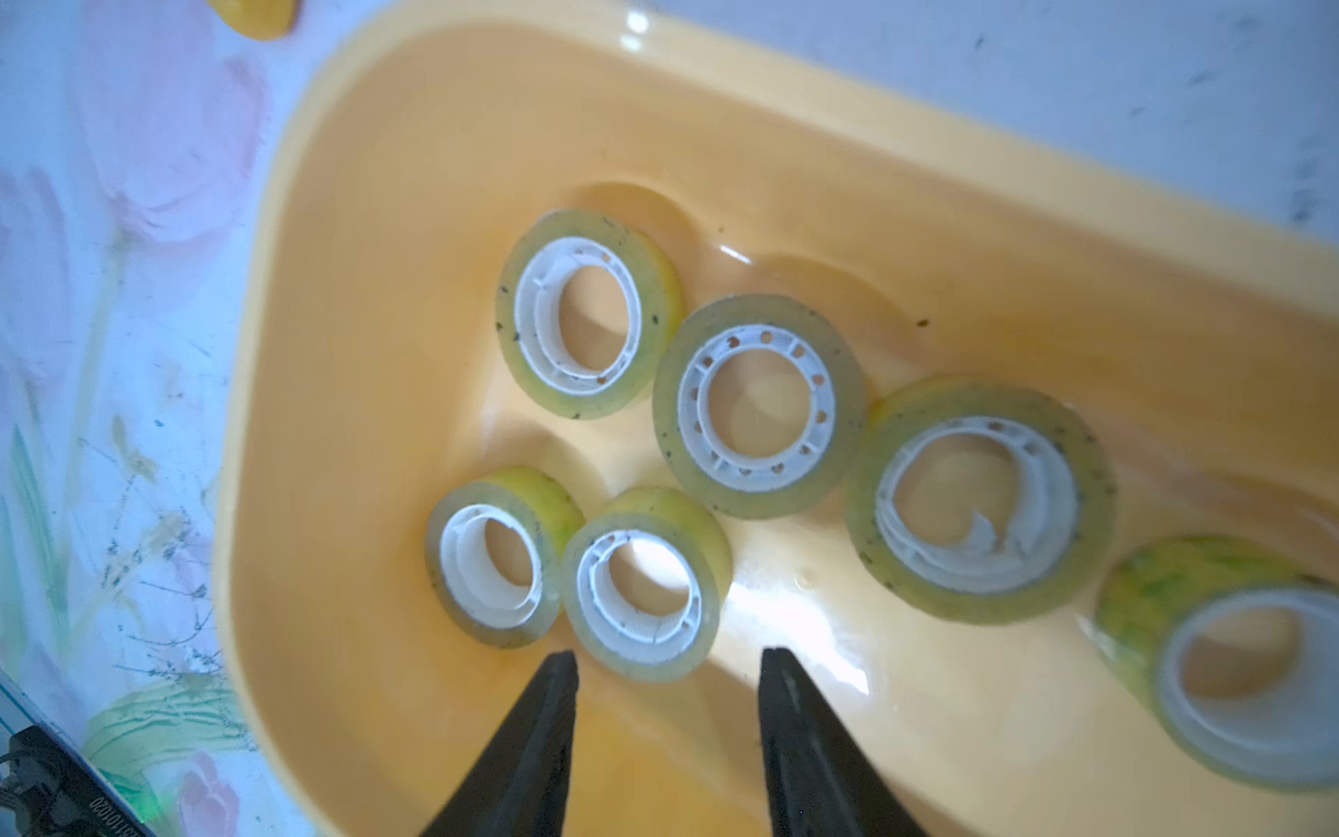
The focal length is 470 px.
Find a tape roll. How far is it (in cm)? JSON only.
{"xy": [574, 239], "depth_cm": 11.5}
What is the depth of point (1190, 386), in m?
0.09
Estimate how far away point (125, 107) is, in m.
0.19
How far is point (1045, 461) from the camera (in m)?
0.09
